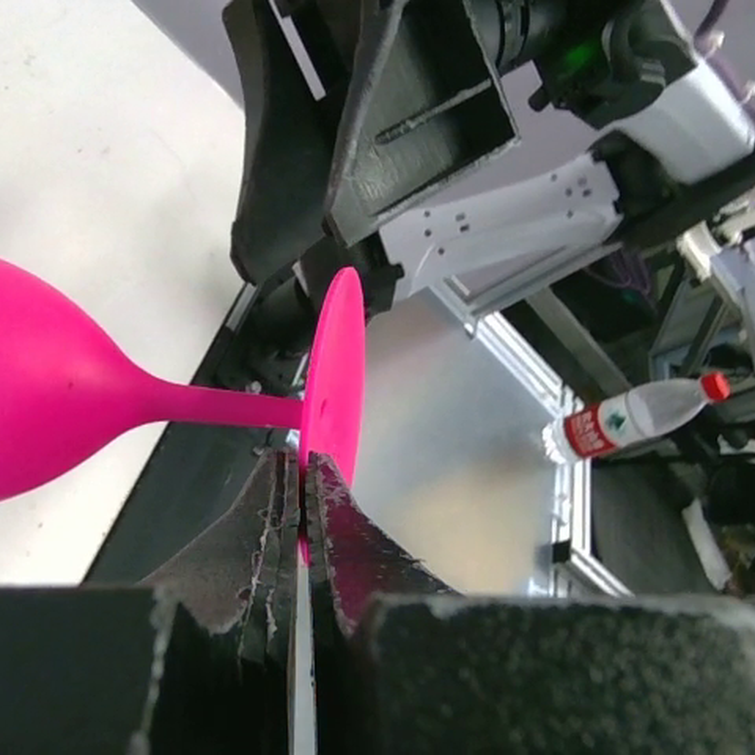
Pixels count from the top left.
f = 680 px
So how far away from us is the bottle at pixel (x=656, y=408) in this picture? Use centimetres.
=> About 83.4 centimetres
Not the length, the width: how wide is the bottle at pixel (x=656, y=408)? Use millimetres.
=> About 62 millimetres
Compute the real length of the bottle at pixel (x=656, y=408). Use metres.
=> About 0.240 metres
